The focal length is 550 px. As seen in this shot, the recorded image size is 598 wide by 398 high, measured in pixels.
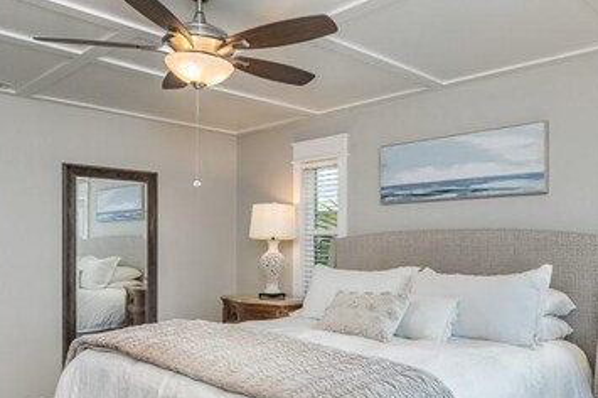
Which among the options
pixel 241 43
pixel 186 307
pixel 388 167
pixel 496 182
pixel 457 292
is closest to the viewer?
pixel 241 43

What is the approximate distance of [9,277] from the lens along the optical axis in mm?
4479

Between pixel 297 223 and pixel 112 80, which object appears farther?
pixel 297 223

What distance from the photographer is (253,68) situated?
2.73 metres

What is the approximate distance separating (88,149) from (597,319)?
4177mm

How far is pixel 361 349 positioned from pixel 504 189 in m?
1.67

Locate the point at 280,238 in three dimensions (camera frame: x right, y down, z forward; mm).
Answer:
(-157, 366, 4960)

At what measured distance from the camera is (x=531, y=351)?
2.65 metres

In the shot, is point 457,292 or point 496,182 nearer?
point 457,292

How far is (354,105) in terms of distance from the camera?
4680 millimetres

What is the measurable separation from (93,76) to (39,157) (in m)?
1.05

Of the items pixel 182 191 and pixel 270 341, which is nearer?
pixel 270 341

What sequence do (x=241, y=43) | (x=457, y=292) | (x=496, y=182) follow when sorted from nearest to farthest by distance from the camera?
(x=241, y=43) → (x=457, y=292) → (x=496, y=182)

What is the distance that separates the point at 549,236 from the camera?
10.9ft

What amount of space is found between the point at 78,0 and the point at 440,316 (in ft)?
8.00

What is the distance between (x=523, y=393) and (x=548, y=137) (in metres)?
1.80

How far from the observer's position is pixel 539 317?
278 cm

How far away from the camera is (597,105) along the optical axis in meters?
3.28

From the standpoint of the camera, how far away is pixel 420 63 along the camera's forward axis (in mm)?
3595

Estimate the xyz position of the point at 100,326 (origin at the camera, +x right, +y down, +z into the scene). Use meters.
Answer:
(-1.76, 1.14, 4.96)

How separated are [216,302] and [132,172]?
154cm

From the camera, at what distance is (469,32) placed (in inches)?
122

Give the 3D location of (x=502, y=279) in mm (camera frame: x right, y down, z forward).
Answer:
(1142, 449, 2986)
